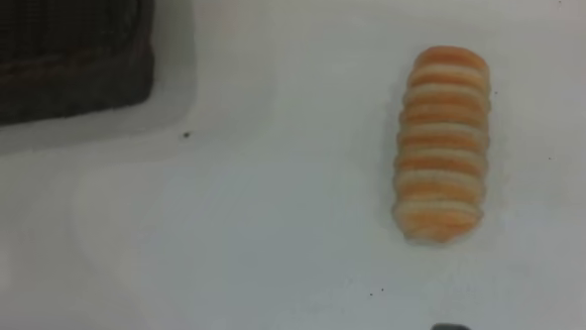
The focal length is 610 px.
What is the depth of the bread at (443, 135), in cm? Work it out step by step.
True span ≈ 14.2 cm
Edges: (433, 240), (453, 46)
Span in the image = √((453 − 433)² + (240 − 46)²) = 195 px
Depth = focal length × true span ÷ span in the image = 610 × 14.2 ÷ 195 = 44.4 cm
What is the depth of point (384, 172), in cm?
46.3
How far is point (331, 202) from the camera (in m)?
0.459
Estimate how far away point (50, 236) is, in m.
0.471
